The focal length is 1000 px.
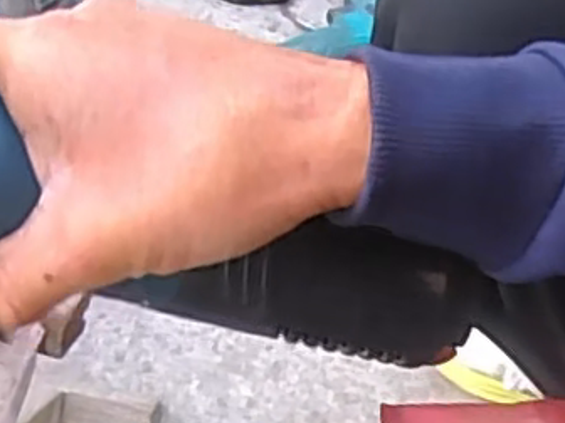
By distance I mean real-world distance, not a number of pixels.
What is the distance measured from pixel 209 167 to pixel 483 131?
0.240ft

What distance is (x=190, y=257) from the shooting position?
27.1 cm

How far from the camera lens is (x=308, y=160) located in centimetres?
26.2

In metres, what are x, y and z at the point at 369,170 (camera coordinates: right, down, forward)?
(0.023, -0.011, 0.261)

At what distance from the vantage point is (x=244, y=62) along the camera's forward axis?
271 millimetres

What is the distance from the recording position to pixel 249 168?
260mm

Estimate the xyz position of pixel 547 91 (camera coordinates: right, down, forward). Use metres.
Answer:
(0.074, -0.033, 0.273)

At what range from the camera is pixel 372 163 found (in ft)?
0.855

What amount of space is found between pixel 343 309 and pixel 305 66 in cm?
9.4

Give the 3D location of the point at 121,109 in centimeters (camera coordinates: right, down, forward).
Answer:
(-4.2, -2.7, 26.5)

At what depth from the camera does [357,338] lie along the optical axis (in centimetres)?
33.8

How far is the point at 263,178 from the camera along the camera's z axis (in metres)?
0.262

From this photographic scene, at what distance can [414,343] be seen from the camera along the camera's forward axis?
34.1cm

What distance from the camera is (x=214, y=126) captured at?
0.260m
